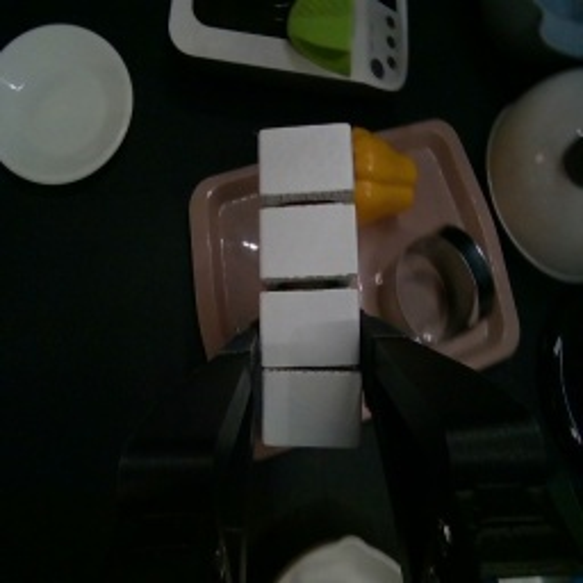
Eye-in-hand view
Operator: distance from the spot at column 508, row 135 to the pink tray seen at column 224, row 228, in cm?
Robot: 22.0 cm
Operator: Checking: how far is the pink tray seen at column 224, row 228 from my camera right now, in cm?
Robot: 26.0 cm
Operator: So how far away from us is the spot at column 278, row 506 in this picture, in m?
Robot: 0.222 m
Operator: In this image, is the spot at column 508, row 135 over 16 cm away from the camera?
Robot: Yes
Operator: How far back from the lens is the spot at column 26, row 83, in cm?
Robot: 26.2 cm
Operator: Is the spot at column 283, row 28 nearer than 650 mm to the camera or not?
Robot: Yes
